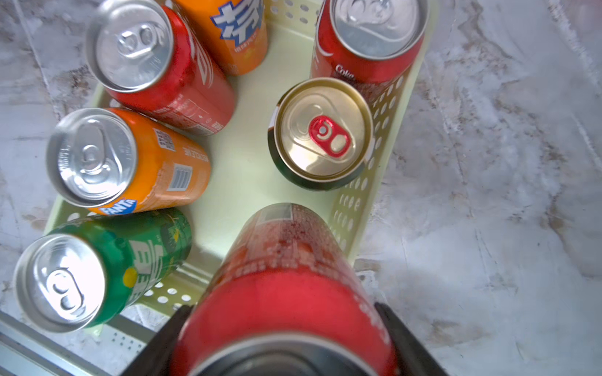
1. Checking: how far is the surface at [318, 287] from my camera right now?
68 mm
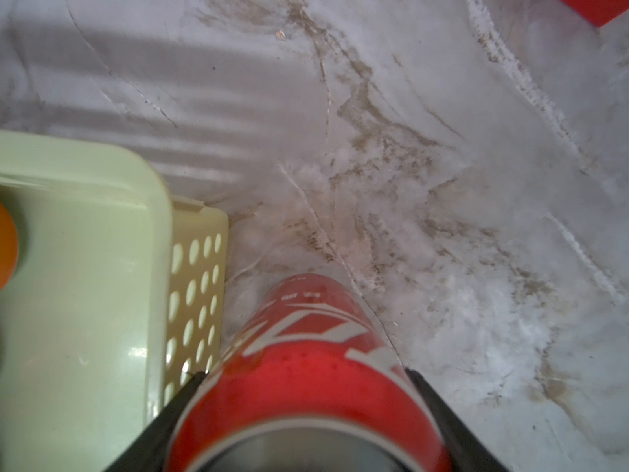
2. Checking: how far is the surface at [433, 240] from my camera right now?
158 mm
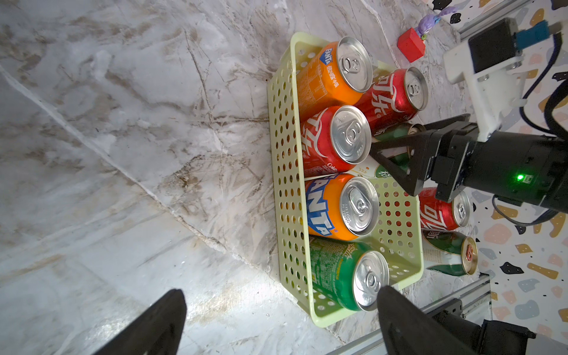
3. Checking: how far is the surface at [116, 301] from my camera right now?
192 mm
